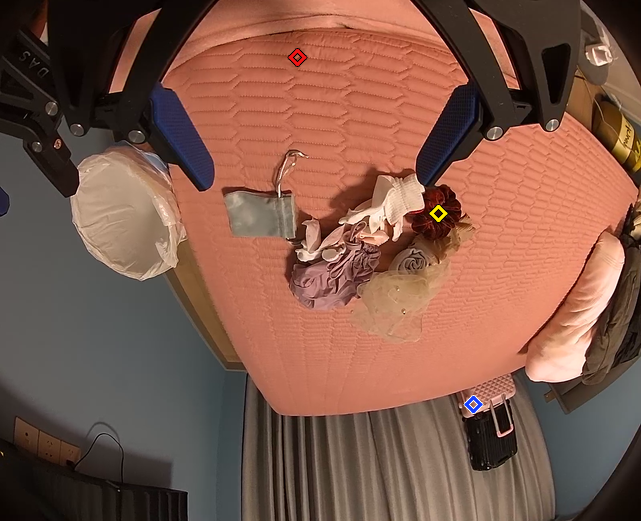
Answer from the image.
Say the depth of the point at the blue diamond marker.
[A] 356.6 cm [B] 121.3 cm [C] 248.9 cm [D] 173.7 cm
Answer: [B] 121.3 cm
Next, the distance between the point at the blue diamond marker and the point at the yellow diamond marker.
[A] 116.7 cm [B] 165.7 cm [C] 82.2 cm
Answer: [B] 165.7 cm
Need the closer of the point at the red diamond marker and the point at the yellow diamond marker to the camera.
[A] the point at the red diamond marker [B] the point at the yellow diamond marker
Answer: [A] the point at the red diamond marker
